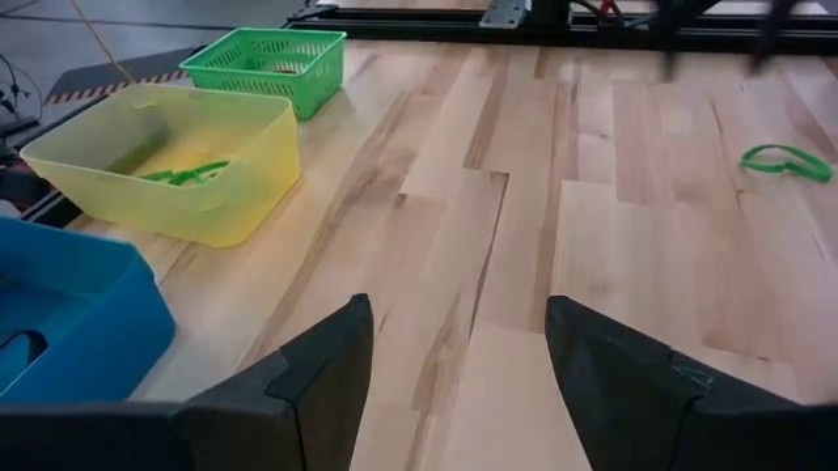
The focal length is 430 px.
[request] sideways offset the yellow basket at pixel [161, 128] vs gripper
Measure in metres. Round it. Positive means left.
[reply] +0.27
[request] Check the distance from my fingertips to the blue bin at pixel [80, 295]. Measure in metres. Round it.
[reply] 0.32
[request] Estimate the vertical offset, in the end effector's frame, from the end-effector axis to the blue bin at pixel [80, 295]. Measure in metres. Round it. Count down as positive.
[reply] +0.08
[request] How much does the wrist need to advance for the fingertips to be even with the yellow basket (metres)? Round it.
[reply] 0.34
